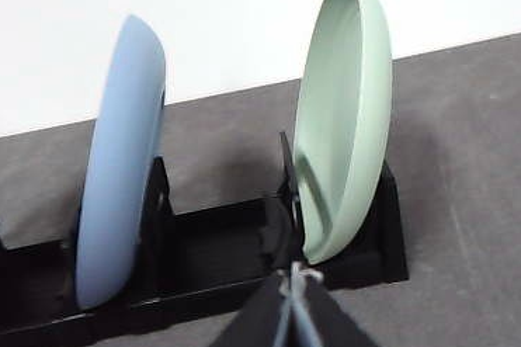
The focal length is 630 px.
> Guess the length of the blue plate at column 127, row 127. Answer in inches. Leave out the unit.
6.9
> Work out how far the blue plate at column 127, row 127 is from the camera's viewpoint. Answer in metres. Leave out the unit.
0.346
